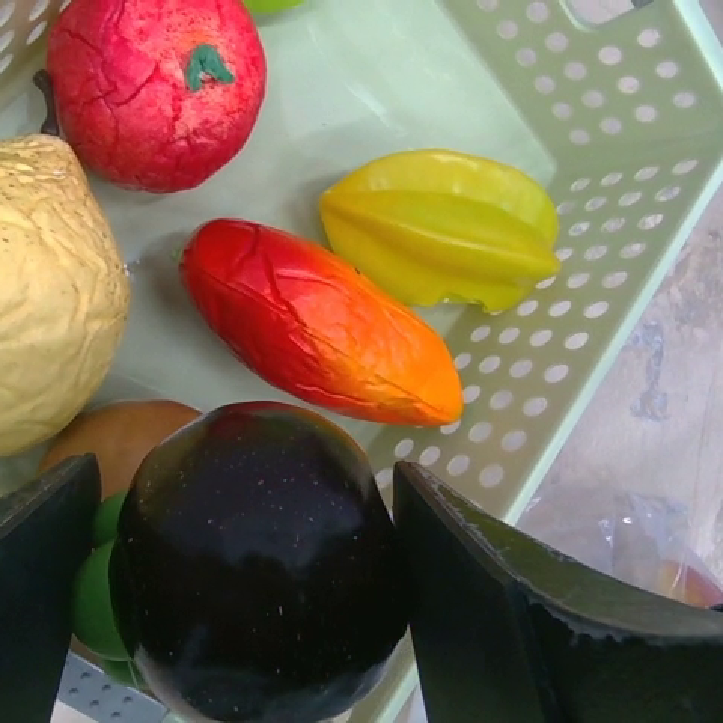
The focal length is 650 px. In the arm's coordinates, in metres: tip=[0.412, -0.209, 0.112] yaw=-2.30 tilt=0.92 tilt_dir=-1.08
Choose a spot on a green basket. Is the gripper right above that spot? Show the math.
Green basket: pixel (603, 104)
Where the gripper would land: (244, 471)
Gap right in the picture ≈ 0.183 m
Gap up in the picture ≈ 0.135 m
Picture right, in the arm's axes = (cos(yaw), sin(yaw)) = (cos(-2.30), sin(-2.30)) = (-0.666, -0.746)
Picture up, in the arm's axes = (-sin(yaw), cos(yaw)) = (0.746, -0.666)
Move = gap right × picture right + gap up × picture up = 0.183 × (-0.666, -0.746) + 0.135 × (0.746, -0.666) = (-0.021, -0.226) m
Goal = tip + move = (0.412, -0.209) + (-0.021, -0.226) = (0.391, -0.435) m
Length of the move = √((-0.021)² + (-0.226)²) = 0.227 m
Lined up (within 0.02 m)? 0.227 ≥ 0.02, so no
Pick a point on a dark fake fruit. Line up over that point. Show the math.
Dark fake fruit: pixel (256, 573)
Where the gripper would land: (244, 471)
Gap right in the picture ≈ -0.014 m
Gap up in the picture ≈ -0.010 m
Picture right, in the arm's axes = (cos(yaw), sin(yaw)) = (cos(-2.30), sin(-2.30)) = (-0.666, -0.746)
Picture up, in the arm's axes = (-sin(yaw), cos(yaw)) = (0.746, -0.666)
Move = gap right × picture right + gap up × picture up = -0.014 × (-0.666, -0.746) + (-0.010) × (0.746, -0.666) = (0.002, 0.017) m
Goal = tip + move = (0.412, -0.209) + (0.002, 0.017) = (0.414, -0.192) m
Length of the move = √(0.002² + 0.017²) = 0.017 m
Lined up before the move (within 0.02 m)? 0.017 < 0.02, so yes
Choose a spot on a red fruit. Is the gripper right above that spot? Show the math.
Red fruit: pixel (154, 61)
Where the gripper would land: (244, 471)
Gap right in the picture ≈ -0.014 m
Gap up in the picture ≈ 0.103 m
Picture right, in the arm's axes = (cos(yaw), sin(yaw)) = (cos(-2.30), sin(-2.30)) = (-0.666, -0.746)
Picture up, in the arm's axes = (-sin(yaw), cos(yaw)) = (0.746, -0.666)
Move = gap right × picture right + gap up × picture up = -0.014 × (-0.666, -0.746) + 0.103 × (0.746, -0.666) = (0.086, -0.058) m
Goal = tip + move = (0.412, -0.209) + (0.086, -0.058) = (0.498, -0.267) m
Length of the move = √(0.086² + (-0.058)²) = 0.104 m
Lined up (within 0.02 m)? 0.104 ≥ 0.02, so no
